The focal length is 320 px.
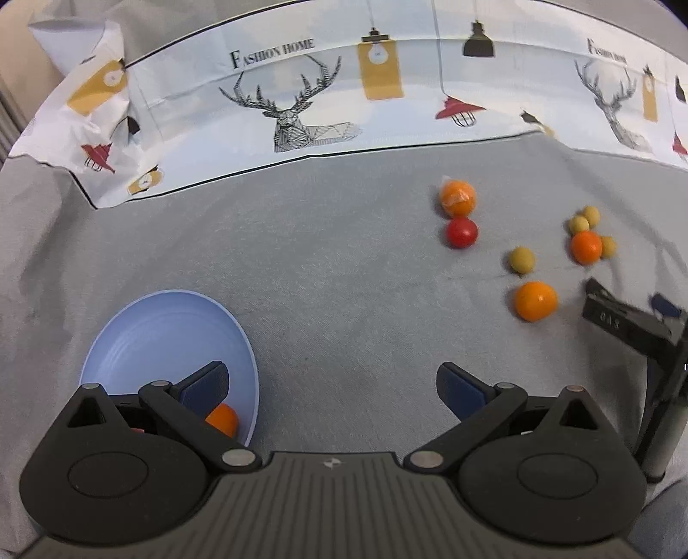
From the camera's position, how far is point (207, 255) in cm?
32.4

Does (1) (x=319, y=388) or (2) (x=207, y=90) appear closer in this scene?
(1) (x=319, y=388)

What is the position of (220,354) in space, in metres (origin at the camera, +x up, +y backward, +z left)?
(-0.056, -0.253, 0.097)

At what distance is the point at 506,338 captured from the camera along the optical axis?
23.9cm

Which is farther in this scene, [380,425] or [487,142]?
[487,142]

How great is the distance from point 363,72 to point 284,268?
0.340 meters

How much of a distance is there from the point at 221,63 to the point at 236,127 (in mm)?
112

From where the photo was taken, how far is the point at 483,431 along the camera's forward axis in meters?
0.068

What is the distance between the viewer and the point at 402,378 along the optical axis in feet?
0.777

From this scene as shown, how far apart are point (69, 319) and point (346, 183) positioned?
378 millimetres

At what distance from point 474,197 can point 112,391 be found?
1.333ft

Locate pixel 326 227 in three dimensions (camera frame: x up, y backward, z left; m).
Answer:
(0.062, -0.323, 0.009)

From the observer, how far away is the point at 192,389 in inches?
4.06

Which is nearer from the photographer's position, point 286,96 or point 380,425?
point 380,425

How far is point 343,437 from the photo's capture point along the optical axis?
21.9cm

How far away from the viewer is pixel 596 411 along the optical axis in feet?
0.216

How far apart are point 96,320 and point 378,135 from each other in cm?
42.7

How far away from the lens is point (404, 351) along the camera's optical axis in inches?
9.76

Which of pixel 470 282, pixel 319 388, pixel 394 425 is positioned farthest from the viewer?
pixel 470 282

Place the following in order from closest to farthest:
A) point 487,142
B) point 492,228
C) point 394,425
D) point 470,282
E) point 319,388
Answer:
point 394,425 → point 319,388 → point 470,282 → point 492,228 → point 487,142

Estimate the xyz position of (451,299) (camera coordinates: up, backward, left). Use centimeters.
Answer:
(-1.1, -26.5, -10.0)

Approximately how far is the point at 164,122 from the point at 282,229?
0.336m

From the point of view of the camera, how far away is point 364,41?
1.205ft
